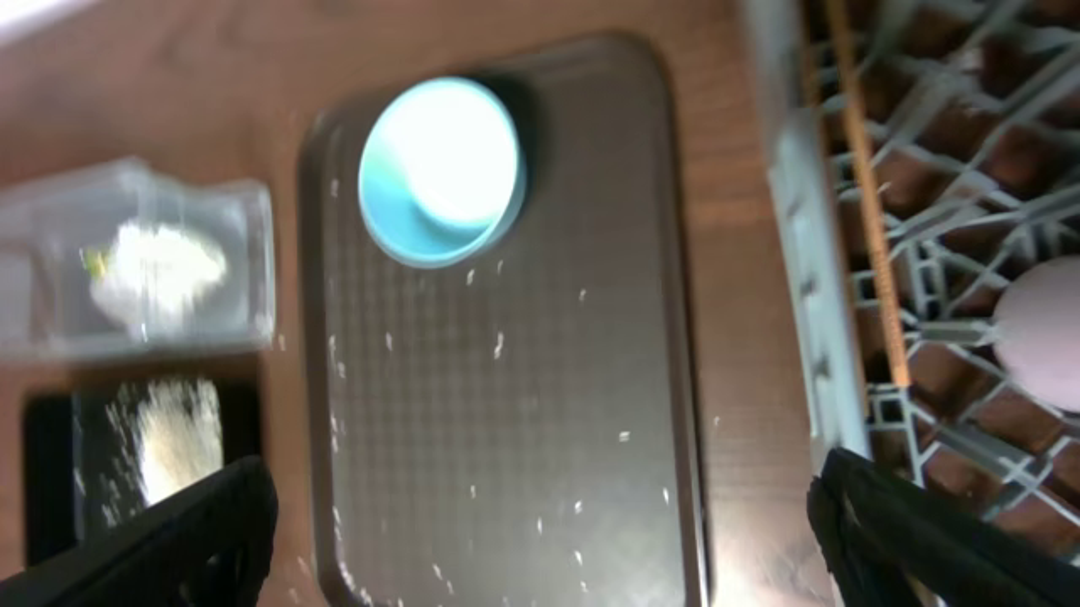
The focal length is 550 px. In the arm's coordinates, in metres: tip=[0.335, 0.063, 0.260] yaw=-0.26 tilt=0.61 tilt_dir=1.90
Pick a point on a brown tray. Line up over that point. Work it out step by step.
Brown tray: pixel (503, 456)
Spot straight below the gripper: (691, 385)
Gap right in the picture: about -0.129 m
Gap up in the picture: about -0.054 m
Picture right, in the arm's axes = (cos(yaw), sin(yaw)) = (cos(-0.26), sin(-0.26)) = (0.966, -0.257)
Picture up, in the arm's axes = (-sin(yaw), cos(yaw)) = (0.257, 0.966)
Move = gap right * picture right + gap up * picture up = -0.129 * (0.966, -0.257) + (-0.054) * (0.257, 0.966) = (-0.138, -0.019) m
Goal = tip + move = (0.335, 0.063) + (-0.138, -0.019) = (0.197, 0.044) m
Length of the move = sqrt((-0.138)^2 + (-0.019)^2) = 0.139 m
Lined up already (within 0.02 m)? 0.139 >= 0.02, so no
